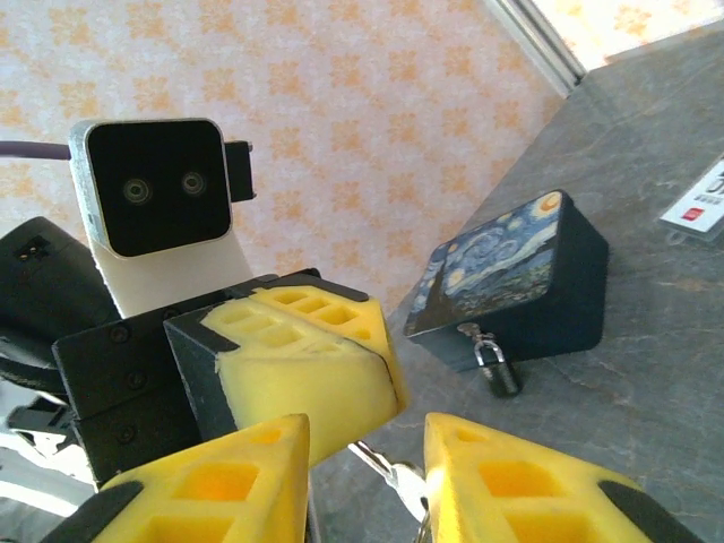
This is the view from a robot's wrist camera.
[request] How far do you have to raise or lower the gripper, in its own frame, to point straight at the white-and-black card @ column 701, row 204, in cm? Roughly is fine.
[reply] 3 centimetres down
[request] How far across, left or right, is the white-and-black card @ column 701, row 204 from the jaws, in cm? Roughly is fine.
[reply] 26 centimetres to the right
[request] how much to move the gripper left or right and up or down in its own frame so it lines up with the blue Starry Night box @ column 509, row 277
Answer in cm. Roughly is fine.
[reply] 12 centimetres to the right; 10 centimetres down
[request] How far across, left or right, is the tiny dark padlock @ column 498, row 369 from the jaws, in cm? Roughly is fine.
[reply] 12 centimetres to the right
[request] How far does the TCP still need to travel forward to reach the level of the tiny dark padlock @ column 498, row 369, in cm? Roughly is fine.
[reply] 24 centimetres
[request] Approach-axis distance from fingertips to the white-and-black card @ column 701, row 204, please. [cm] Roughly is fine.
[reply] 27 centimetres
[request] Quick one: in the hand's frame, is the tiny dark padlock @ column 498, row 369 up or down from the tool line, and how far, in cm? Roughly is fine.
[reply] 18 centimetres down
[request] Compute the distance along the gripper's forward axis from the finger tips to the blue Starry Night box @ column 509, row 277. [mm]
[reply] 262 millimetres
